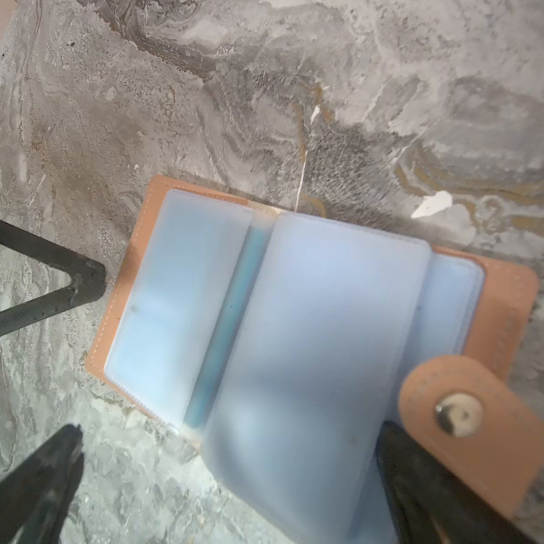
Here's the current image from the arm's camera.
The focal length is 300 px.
I need to point straight at the thin teal card @ column 228, row 319. How much left/right, how much up/down (millimeters)? Use signs: + is right and up.
[-2, +15]
Let me know the depth of the thin teal card @ column 228, row 319. In millimeters, please.
125
